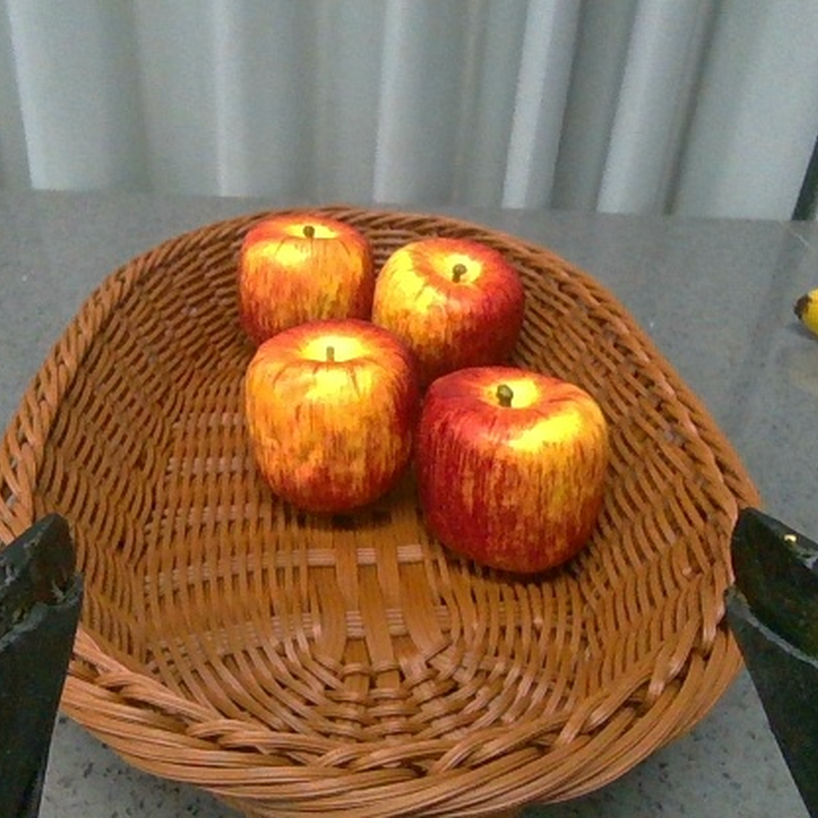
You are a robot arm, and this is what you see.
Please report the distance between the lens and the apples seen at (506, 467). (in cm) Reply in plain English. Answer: Maybe 25.1 centimetres.
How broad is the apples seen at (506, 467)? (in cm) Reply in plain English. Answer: Close to 6.4 centimetres.
